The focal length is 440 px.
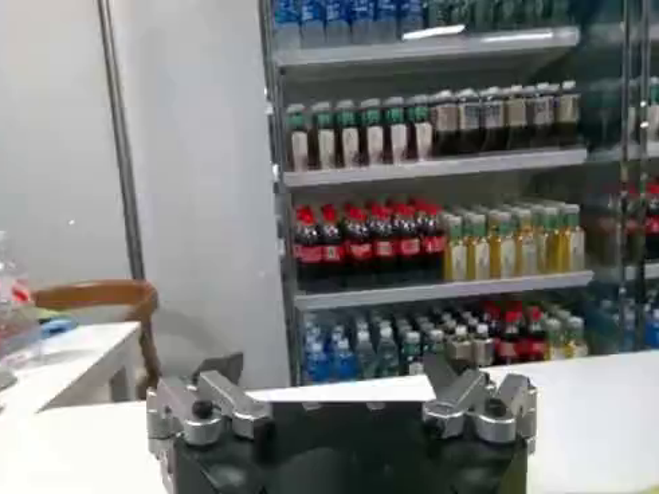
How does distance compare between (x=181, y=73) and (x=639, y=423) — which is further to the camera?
(x=181, y=73)

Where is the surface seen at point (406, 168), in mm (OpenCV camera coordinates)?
(217, -224, 1281)

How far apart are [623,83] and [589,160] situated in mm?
225

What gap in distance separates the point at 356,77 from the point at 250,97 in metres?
0.471

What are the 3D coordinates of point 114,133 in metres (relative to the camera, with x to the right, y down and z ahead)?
(-0.867, -0.458, 1.745)

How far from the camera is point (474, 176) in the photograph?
1.668 m

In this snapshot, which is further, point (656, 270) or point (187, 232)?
point (187, 232)

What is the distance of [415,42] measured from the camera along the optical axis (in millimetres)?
1251

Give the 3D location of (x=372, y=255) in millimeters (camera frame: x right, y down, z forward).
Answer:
(126, 26, 1326)

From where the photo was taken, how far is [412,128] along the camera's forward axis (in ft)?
4.283

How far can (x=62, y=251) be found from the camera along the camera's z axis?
1.799 metres

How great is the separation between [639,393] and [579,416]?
9.5 cm

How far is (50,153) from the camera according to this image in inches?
68.62

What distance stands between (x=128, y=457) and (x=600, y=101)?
1.422 metres

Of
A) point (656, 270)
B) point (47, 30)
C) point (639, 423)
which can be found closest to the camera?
point (639, 423)

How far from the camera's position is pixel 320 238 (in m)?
1.304

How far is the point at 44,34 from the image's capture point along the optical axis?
168.1cm

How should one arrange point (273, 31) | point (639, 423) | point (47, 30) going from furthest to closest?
point (47, 30) → point (273, 31) → point (639, 423)

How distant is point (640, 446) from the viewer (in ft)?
1.349

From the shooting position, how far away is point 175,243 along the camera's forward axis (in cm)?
182.2

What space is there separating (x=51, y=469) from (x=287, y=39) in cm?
123.1

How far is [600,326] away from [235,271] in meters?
1.315

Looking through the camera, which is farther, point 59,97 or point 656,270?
point 59,97
